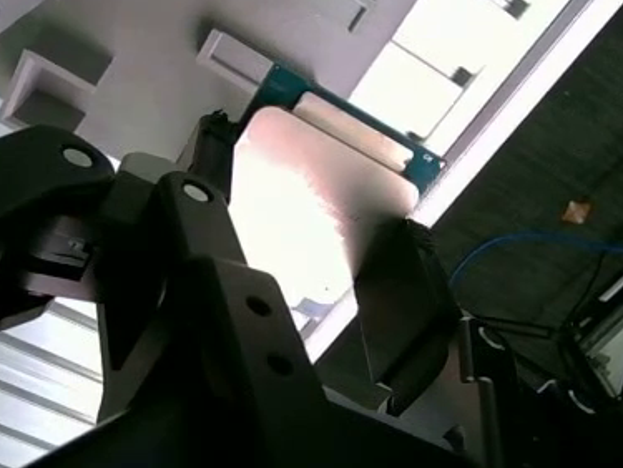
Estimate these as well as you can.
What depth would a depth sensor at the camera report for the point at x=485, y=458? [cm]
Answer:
About 9.0 centimeters.
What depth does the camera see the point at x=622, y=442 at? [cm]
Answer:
About 10.9 centimeters.
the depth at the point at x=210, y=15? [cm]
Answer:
About 30.0 centimeters.
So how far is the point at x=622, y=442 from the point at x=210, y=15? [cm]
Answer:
About 25.2 centimeters.
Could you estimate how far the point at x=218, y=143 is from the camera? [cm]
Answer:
About 14.6 centimeters.
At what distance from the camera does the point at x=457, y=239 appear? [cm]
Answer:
About 136.3 centimeters.
